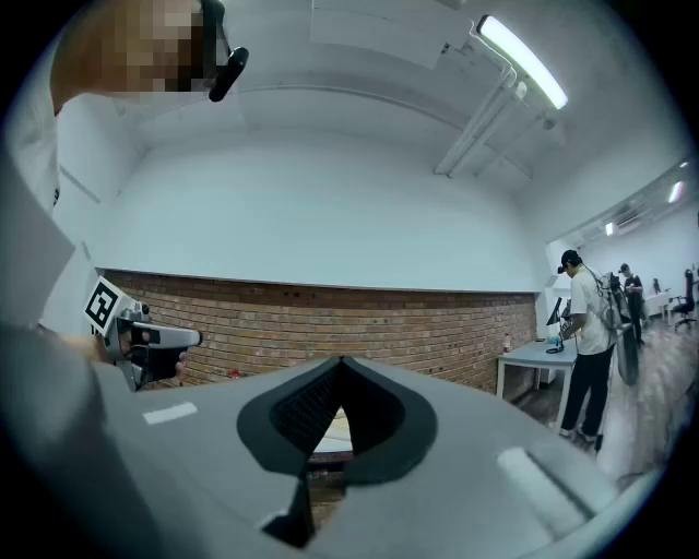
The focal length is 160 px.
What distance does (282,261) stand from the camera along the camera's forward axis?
3.384ft

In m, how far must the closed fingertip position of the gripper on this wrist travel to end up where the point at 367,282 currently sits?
0.997

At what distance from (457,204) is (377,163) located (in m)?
0.947

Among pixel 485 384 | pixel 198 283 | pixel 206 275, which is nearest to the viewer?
pixel 206 275

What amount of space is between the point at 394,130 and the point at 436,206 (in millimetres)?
1009

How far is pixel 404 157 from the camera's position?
154.5cm

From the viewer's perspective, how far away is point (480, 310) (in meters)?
1.354

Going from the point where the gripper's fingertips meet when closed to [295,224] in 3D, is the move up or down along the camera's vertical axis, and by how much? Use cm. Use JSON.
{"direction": "up", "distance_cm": 41.6}

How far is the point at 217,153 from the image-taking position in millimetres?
1191

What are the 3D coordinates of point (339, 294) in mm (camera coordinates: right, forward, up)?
(-48, 1179, -135)

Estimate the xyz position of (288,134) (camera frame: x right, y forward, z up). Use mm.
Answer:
(-600, 1376, 1486)

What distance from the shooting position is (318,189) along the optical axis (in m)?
1.229

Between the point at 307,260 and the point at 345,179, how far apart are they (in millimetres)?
807

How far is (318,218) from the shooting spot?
115.6cm

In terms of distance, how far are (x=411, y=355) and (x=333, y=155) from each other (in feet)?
6.158

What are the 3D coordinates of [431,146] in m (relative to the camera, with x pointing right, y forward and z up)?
(1.044, 1.563, 1.561)

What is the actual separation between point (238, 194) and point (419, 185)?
5.437 feet

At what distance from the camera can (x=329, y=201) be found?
1214 millimetres

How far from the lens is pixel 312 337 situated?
1068mm

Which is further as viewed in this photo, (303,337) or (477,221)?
(477,221)

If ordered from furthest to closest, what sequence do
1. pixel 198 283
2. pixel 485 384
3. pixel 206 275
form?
pixel 485 384
pixel 198 283
pixel 206 275

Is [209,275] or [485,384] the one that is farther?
[485,384]

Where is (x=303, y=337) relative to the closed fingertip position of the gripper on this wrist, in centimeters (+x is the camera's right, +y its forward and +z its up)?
(-28.2, 95.0, -37.0)

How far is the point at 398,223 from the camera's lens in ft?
4.156

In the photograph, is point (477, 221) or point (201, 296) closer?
point (201, 296)

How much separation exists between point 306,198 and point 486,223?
1962mm

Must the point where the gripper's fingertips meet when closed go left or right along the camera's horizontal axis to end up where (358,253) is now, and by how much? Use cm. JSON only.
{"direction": "right", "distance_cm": 9.7}
